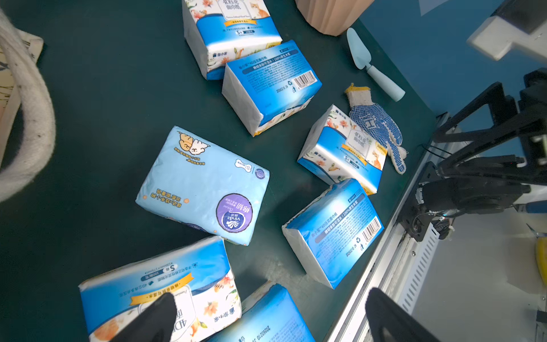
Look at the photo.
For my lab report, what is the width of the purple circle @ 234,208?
Approximately 43 mm.

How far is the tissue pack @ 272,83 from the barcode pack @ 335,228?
I'd say 215 mm.

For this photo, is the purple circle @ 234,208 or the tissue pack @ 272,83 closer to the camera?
The purple circle is nearer.

